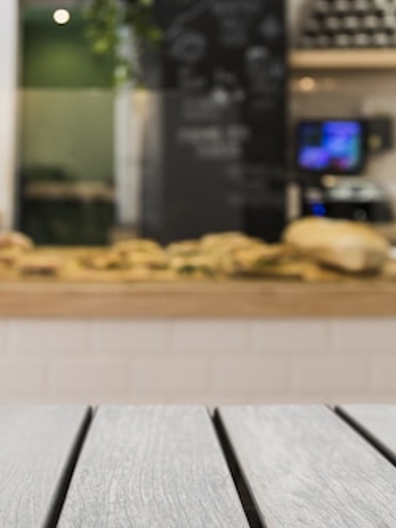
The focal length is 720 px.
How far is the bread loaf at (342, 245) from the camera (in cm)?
224.2
